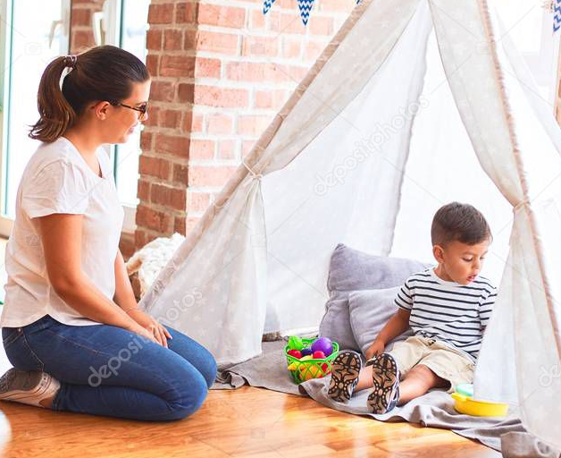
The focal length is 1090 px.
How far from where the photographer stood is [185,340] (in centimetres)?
302

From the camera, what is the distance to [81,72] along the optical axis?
2.75 metres

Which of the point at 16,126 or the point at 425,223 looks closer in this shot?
the point at 425,223

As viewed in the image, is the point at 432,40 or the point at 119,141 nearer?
the point at 119,141

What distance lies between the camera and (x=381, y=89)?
3500 millimetres

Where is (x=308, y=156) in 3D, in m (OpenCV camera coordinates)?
(0.09, -0.23, 3.51)

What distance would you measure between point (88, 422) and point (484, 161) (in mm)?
1204

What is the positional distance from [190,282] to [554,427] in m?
1.22

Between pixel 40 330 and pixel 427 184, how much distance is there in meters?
1.46

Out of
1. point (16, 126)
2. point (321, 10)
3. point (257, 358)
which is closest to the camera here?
point (257, 358)

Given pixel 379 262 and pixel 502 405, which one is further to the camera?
pixel 379 262

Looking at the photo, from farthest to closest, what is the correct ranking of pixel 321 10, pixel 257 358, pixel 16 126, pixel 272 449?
pixel 16 126
pixel 321 10
pixel 257 358
pixel 272 449

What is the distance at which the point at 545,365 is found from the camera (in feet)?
8.40

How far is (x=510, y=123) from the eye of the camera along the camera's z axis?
2660mm

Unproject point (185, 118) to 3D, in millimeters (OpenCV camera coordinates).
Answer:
(-348, -404, 3986)

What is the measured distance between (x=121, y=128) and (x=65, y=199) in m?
0.24

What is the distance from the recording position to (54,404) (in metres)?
2.86

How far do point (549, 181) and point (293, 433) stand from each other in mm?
912

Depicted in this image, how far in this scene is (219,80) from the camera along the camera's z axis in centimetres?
398

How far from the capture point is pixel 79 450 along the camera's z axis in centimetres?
257

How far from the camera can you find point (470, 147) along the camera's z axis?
11.6 feet

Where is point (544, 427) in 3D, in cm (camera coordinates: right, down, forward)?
(62, 46, 255)

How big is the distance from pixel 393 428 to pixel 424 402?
183 mm
